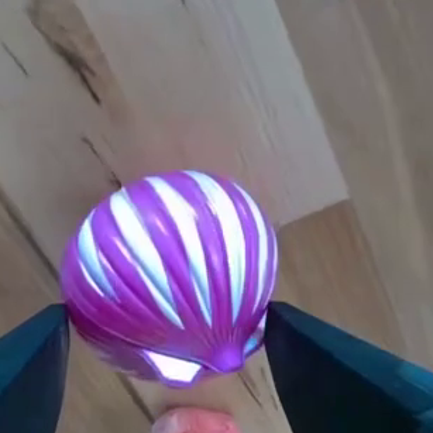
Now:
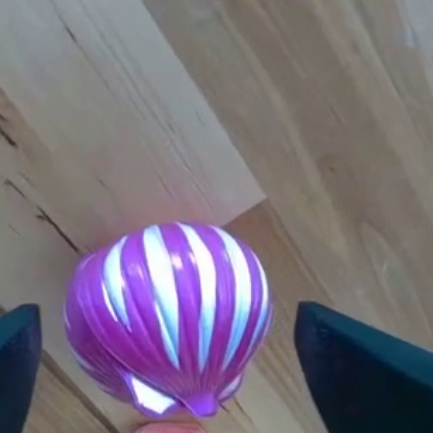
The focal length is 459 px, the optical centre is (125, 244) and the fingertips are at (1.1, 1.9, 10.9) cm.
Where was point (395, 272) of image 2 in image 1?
out of view
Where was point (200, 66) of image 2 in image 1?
[309, 47]
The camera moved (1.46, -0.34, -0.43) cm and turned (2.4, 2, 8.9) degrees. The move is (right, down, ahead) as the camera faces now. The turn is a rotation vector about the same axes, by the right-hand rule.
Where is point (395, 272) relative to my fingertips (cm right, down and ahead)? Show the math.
In image 1: out of view, so can't triangulate
Depth by eye ≈ 14.4 cm
Right of the camera = (x - centre x) · depth / focal length = (395 - 125) · 14.4 / 459 = 8.5 cm
Down from the camera = (y - centre y) · depth / focal length = (272 - 244) · 14.4 / 459 = 0.9 cm
From the fingertips = (right, down, depth) - fingertips = (8.5, 0.9, 14.4) - (1.1, 1.9, 10.9) = (7.4, -1.0, 3.5) cm
Between the fingers? no
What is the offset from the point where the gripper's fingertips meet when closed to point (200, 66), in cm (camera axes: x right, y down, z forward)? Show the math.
In image 1: (309, 47)
Lens distortion: small
Without the rotation = (309, 47) rotated by (-2.4, -2, -8.9) degrees = (258, 48)
Disparity in x = 258 - 200 = 58 px
Pixels from centre = 258 - 125 = 133 px
Depth = (focal length · move right - pixels from centre · move ahead) / disparity = (459 · 1.46 - 133 · (-0.43)) / 58 = (670.14 - (-57.19)) / 58 = 727.33 / 58 = 12.5 cm
Right of the camera = (x - centre x) · depth / focal length = (200 - 125) · 12.5 / 459 = 2.0 cm
Down from the camera = (y - centre y) · depth / focal length = (66 - 244) · 12.5 / 459 = -4.8 cm
From the fingertips = (right, down, depth) - fingertips = (2.0, -4.8, 12.5) - (1.1, 1.9, 10.9) = (0.9, -6.7, 1.6) cm
Between the fingers? no
